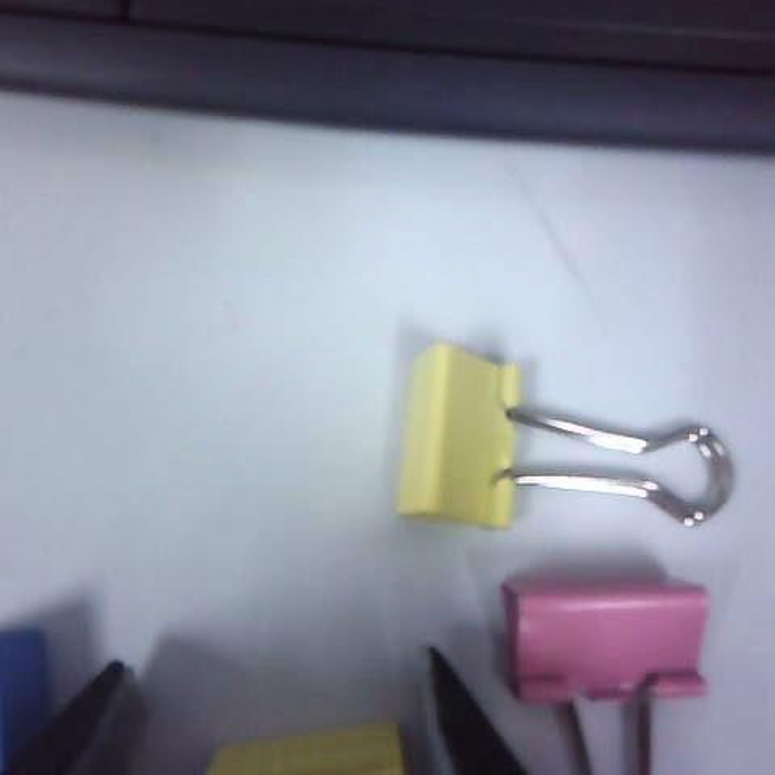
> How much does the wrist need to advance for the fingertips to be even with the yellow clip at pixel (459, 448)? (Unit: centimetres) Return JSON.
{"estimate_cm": 1.8}
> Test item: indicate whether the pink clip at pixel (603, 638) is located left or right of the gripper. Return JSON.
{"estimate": "right"}
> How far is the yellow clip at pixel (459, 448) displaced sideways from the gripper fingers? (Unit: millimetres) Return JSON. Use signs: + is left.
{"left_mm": -24}
